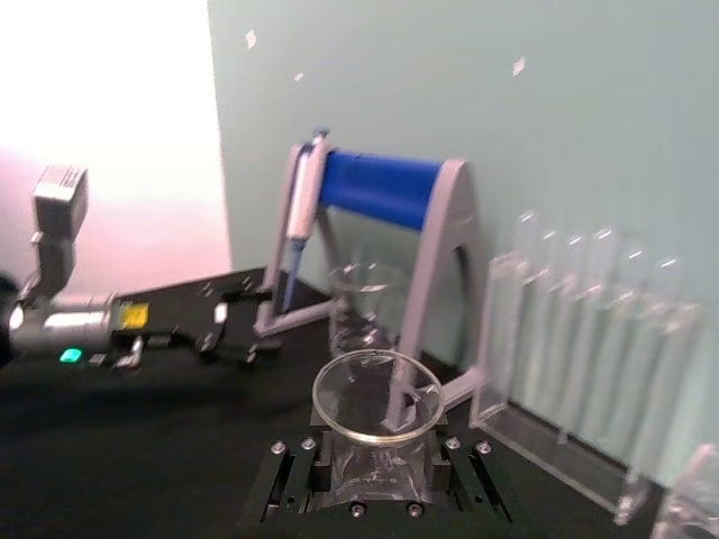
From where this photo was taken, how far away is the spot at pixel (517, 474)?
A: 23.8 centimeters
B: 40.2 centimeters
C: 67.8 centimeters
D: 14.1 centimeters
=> B: 40.2 centimeters
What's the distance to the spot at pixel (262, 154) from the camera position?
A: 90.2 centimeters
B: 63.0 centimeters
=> A: 90.2 centimeters
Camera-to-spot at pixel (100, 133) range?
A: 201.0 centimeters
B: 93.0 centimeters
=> B: 93.0 centimeters
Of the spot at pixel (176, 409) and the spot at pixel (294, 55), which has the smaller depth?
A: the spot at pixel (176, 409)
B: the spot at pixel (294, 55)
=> A: the spot at pixel (176, 409)
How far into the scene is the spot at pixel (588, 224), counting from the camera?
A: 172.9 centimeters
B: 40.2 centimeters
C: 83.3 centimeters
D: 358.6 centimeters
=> B: 40.2 centimeters
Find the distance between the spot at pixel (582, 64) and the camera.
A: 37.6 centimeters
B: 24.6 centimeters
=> A: 37.6 centimeters
